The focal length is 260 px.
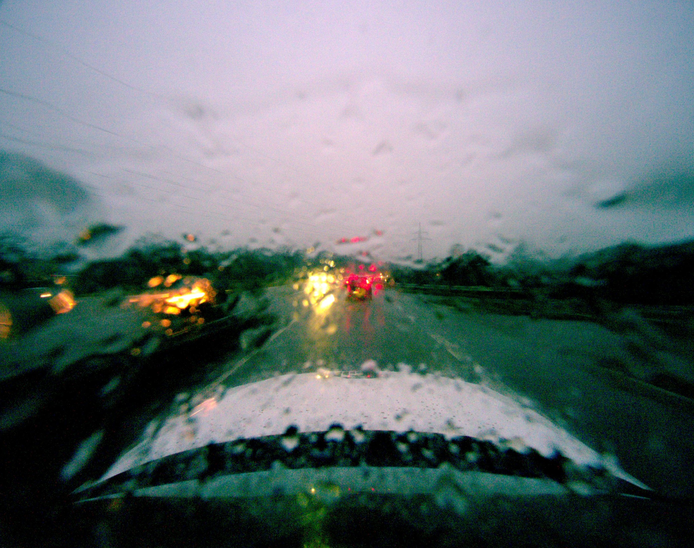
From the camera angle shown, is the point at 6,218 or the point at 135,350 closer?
the point at 6,218

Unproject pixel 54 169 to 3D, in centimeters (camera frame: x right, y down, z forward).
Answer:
(-312, -106, 272)

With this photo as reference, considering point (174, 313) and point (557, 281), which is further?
point (557, 281)

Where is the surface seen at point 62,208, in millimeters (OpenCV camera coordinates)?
(-3042, -660, 2731)

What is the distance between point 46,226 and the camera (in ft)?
8.91

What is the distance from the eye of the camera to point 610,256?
21.3m

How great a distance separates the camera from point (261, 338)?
6126 mm

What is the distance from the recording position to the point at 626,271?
21.2 m

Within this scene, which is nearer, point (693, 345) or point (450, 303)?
point (693, 345)

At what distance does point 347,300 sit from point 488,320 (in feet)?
23.0

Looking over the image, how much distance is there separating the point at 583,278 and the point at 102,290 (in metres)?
57.8

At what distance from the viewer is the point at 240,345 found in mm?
5464

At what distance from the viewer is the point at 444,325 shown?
7662 mm

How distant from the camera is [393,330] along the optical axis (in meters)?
6.86

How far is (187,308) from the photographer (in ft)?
33.8

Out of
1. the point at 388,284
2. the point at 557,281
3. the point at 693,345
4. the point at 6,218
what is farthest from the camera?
the point at 388,284

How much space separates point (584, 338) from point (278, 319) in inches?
329

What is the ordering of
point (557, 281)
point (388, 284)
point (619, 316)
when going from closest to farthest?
point (619, 316)
point (557, 281)
point (388, 284)

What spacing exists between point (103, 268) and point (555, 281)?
5942 centimetres

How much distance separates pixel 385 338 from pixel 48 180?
585 cm

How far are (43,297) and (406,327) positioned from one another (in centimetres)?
685

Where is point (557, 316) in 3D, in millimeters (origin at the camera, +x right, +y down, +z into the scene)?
(7810, 1639, 9865)

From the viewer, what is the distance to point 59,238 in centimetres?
282
